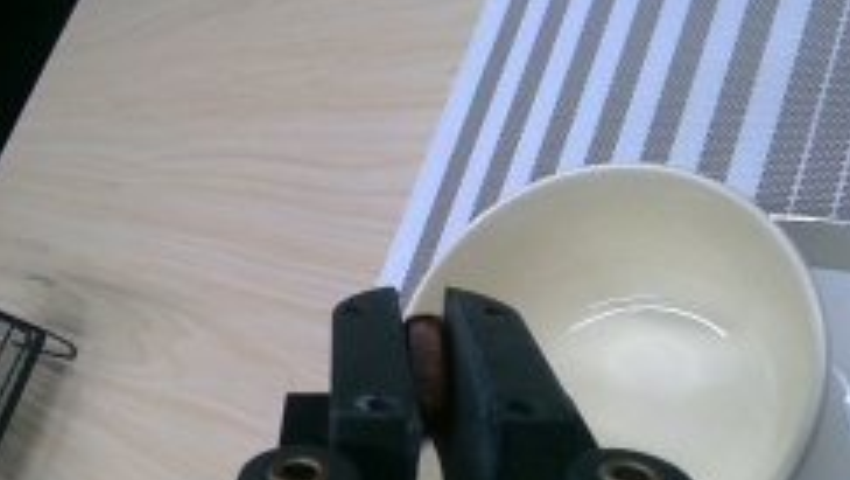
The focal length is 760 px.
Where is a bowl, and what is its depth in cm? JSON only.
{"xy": [652, 310], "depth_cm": 25.3}
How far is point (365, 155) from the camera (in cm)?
39.6
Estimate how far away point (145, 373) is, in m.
0.441
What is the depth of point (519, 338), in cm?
9.5
